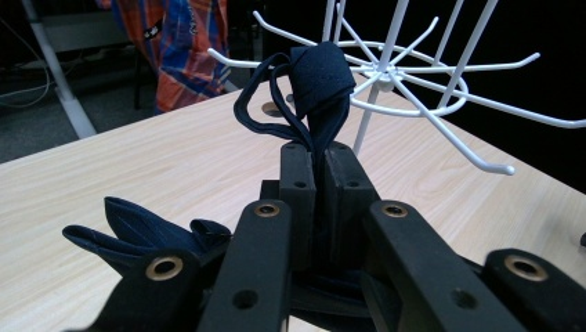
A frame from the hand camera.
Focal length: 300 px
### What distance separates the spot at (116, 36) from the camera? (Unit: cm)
159.8 cm

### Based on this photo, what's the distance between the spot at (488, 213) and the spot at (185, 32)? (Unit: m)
0.906 m

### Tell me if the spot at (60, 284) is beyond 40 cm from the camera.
no

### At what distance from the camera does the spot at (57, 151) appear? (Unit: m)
0.380 m

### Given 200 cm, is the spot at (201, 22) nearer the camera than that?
yes

